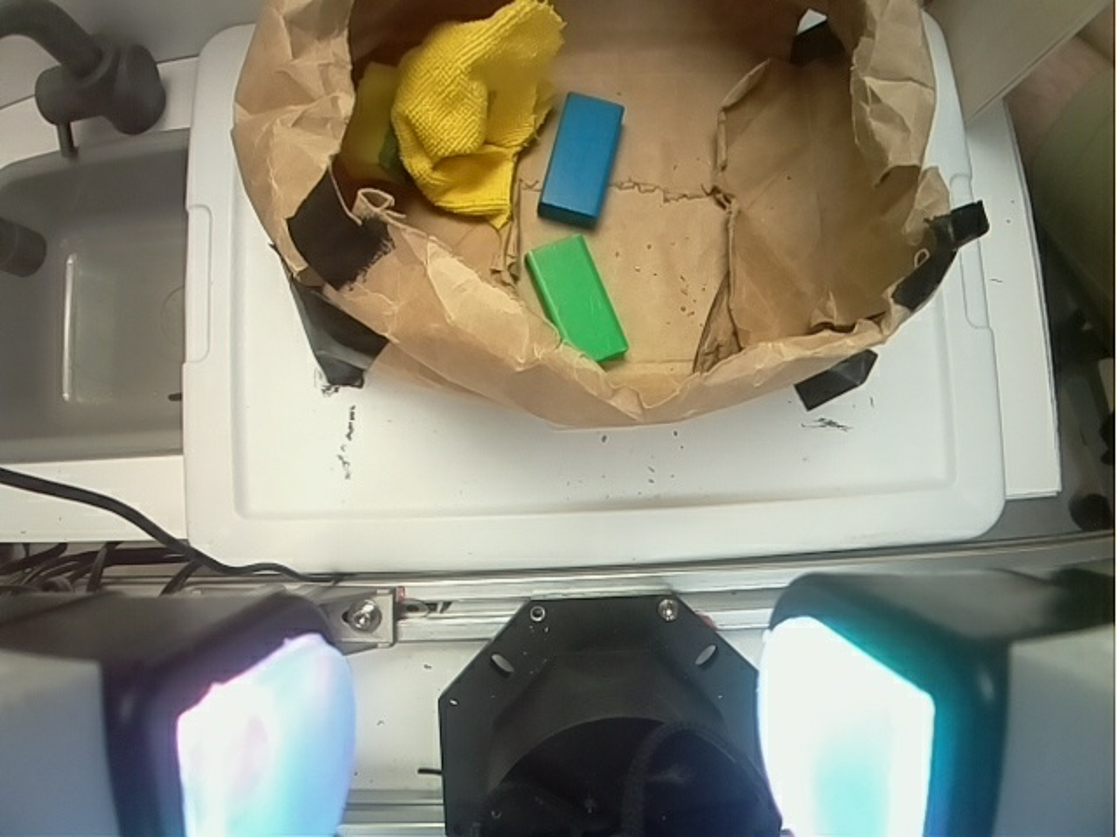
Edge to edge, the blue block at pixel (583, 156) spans 29 mm.
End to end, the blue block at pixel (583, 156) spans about 62 mm.
